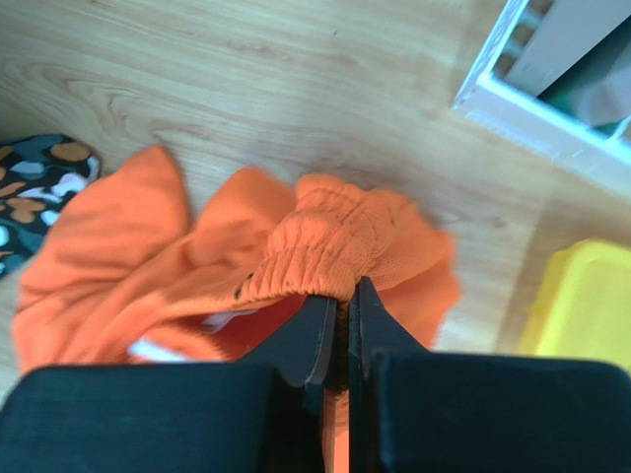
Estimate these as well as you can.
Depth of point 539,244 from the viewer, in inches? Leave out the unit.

13

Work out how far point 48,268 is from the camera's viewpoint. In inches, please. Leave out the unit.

14

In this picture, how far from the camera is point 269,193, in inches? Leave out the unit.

12

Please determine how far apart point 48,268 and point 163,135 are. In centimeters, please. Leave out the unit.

14

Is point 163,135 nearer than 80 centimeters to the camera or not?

yes

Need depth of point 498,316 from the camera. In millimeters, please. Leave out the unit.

333

